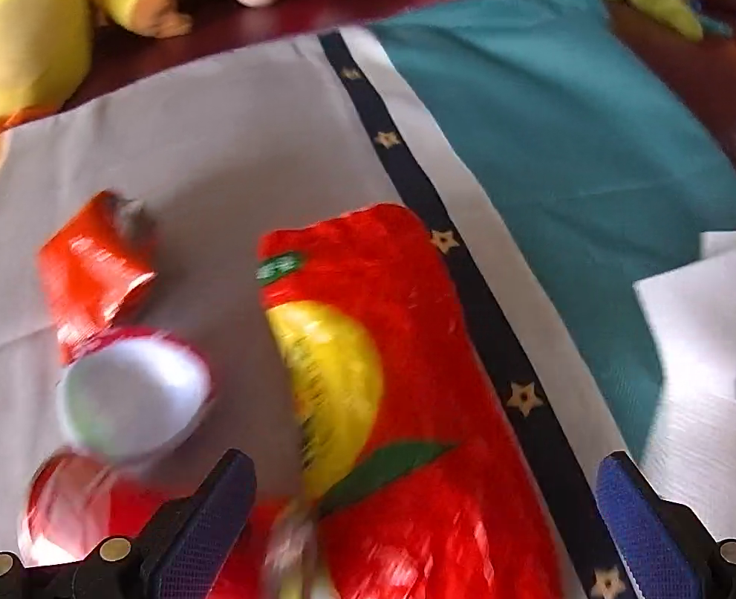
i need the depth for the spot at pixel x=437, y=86 31.1 centimeters.
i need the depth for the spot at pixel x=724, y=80 50.1 centimeters.
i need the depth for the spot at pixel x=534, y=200 24.7 centimeters.
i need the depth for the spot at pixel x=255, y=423 18.1 centimeters.
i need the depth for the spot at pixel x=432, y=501 12.7 centimeters.
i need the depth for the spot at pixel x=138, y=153 28.0 centimeters.
